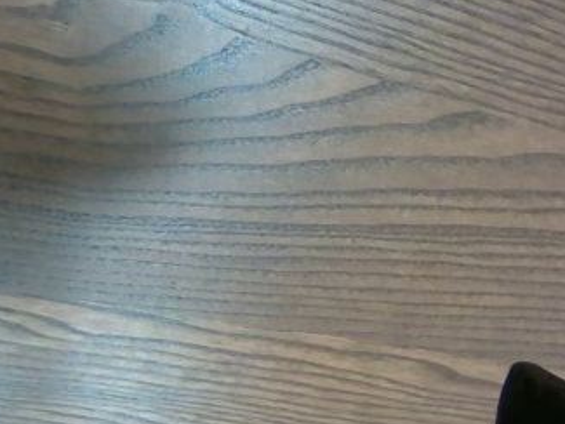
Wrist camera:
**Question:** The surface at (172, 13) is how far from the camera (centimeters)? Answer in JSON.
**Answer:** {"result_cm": 19.6}

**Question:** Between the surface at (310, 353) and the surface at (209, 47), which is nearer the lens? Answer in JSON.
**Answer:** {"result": "surface at (209, 47)"}

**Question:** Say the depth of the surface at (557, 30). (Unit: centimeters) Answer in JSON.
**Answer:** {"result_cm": 25.8}

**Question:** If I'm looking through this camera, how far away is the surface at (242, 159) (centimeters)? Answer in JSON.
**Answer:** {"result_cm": 22.8}

